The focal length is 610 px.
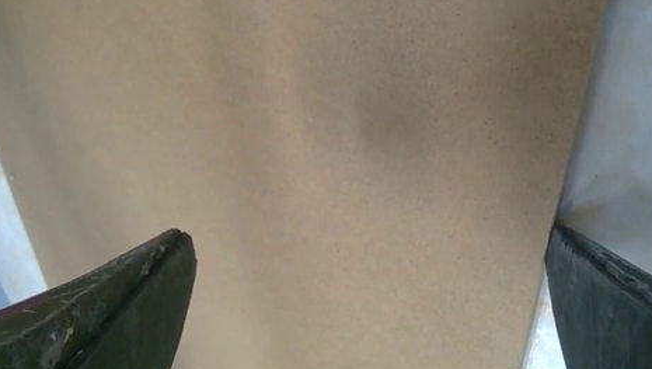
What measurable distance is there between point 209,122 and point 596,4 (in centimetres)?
13.7

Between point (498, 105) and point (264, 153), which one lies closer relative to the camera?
point (498, 105)

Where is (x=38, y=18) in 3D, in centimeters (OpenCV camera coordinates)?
(-11.5, -6.7, 25.1)

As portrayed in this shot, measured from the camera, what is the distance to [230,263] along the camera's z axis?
9.69 inches

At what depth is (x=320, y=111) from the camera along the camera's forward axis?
17.2 centimetres

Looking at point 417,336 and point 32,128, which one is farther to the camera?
point 32,128

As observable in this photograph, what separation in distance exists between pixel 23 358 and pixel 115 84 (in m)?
0.172

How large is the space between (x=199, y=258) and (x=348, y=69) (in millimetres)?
134

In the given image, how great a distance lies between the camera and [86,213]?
316 mm

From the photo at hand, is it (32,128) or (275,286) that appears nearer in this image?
(275,286)

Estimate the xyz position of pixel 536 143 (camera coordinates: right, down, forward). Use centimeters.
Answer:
(4.7, -0.9, 13.2)

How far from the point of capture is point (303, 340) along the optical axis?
0.239m

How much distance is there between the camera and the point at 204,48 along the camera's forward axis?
0.192 meters

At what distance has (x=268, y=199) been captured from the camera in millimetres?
210

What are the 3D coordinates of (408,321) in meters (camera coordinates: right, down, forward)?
(0.026, 0.043, 0.192)

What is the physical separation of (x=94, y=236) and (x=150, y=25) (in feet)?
0.505

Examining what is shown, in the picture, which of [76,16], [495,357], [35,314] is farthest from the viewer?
[76,16]

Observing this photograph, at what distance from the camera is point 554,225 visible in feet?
0.462

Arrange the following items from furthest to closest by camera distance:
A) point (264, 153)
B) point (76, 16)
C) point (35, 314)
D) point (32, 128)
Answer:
point (32, 128) > point (76, 16) > point (264, 153) > point (35, 314)

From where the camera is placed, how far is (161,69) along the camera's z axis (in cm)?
21.3

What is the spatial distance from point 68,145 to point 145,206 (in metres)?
0.054

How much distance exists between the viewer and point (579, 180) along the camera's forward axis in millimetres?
131

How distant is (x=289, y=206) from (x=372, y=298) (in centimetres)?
4.0
